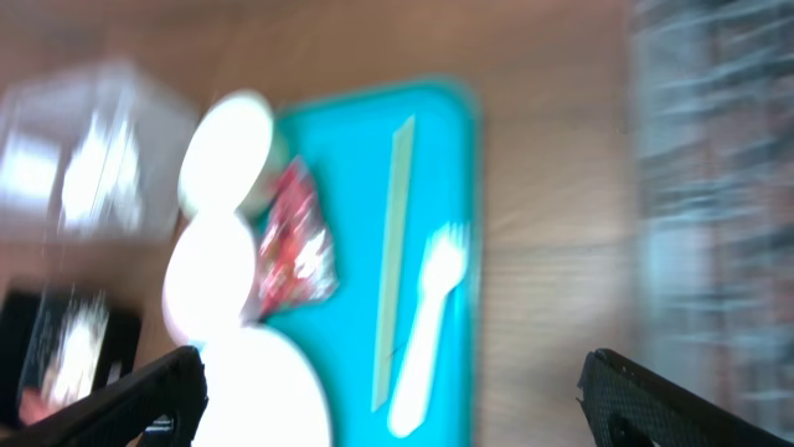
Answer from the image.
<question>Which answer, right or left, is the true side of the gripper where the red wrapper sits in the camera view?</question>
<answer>Left.</answer>
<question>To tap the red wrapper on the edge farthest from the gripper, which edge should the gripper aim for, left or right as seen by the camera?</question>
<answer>Left.</answer>
